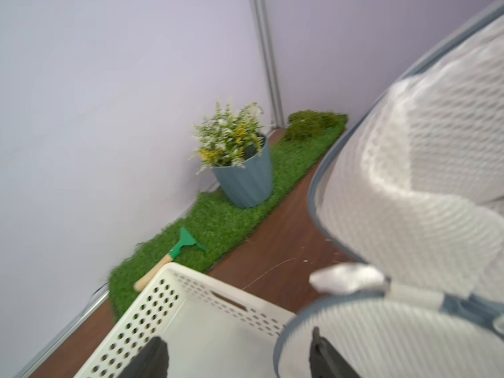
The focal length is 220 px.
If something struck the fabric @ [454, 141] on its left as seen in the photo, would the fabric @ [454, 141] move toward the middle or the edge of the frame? The edge
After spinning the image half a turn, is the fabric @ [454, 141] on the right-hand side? No
